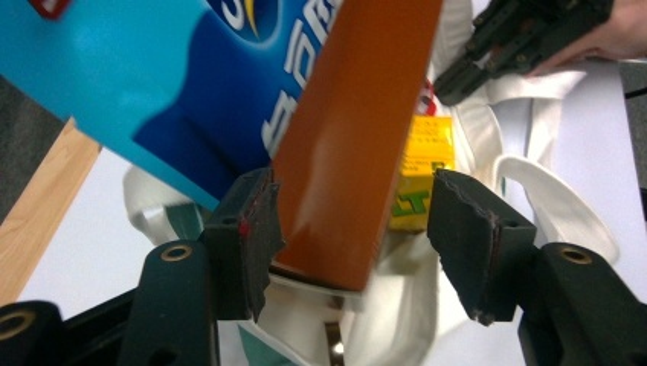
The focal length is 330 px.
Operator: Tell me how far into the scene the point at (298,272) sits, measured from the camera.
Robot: 10.5 centimetres
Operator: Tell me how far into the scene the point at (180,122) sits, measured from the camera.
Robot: 10.1 centimetres
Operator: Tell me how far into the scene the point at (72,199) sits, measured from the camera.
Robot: 35.5 centimetres
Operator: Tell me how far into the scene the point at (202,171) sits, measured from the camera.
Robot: 11.2 centimetres
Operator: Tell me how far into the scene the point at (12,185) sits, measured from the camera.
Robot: 114.0 centimetres
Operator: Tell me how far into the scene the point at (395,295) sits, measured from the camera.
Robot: 19.8 centimetres
